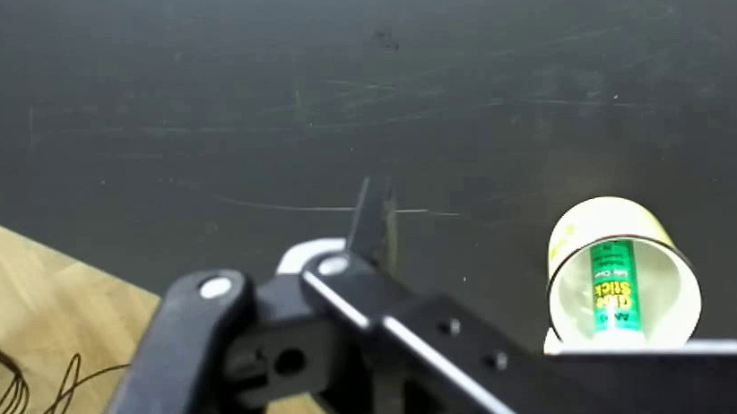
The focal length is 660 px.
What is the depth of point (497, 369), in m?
0.084
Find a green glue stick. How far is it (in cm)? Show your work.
Position in the image: (618, 329)
Edge pixels: (593, 294), (637, 292)
Span in pixels = √((637 - 593)² + (294 - 292)²) = 44 px
Physical span ≈ 2.7 cm
Depth = focal length × physical span / span in pixels = 660 × 2.7 / 44 = 40.5 cm
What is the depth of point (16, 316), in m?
1.472
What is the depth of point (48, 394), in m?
1.507
